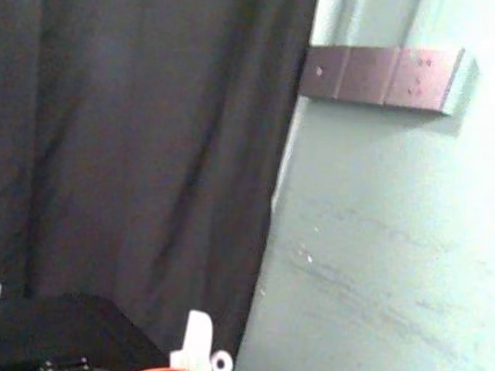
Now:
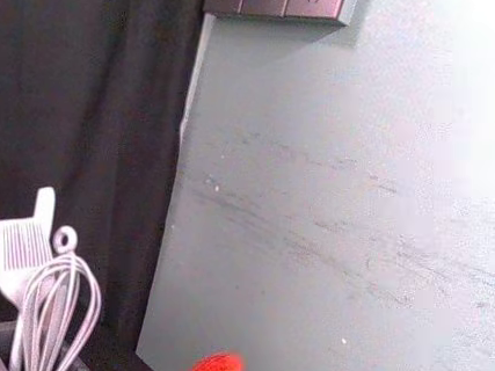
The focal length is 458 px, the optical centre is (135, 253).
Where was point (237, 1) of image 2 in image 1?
[333, 88]
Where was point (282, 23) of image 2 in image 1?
[380, 110]
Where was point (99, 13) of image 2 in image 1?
[199, 100]
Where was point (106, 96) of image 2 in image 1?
[202, 172]
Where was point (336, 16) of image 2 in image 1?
[439, 108]
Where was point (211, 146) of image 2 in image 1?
[304, 218]
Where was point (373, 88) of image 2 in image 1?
[480, 176]
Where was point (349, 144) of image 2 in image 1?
[453, 228]
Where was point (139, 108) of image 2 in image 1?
[233, 182]
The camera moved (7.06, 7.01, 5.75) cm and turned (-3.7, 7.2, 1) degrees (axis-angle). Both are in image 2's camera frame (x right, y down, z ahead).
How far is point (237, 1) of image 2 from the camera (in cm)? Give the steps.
Same point in image 1: (333, 88)
Lens distortion: small
Without the rotation = (333, 88) rotated by (3.7, -7.2, -1) degrees = (269, 59)
Shift in y = 59 - 1 = 58 px
Pixels from centre = 59 - 253 = -194 px
Depth = (focal length × move down - pixels from centre × move ahead) / shift = (458 × 7.01 - (-194) × 5.75) / 58 = (3210.58 - (-1115.5)) / 58 = 4326.08 / 58 = 74.6 cm
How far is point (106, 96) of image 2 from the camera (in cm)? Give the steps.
Same point in image 1: (202, 172)
Lens distortion: small
Without the rotation = (202, 172) rotated by (3.7, -7.2, -1) degrees = (143, 141)
Shift in y = 141 - 96 = 45 px
Pixels from centre = 141 - 253 = -112 px
Depth = (focal length × move down - pixels from centre × move ahead) / shift = (458 × 7.01 - (-112) × 5.75) / 45 = (3210.58 - (-644)) / 45 = 3854.58 / 45 = 85.7 cm
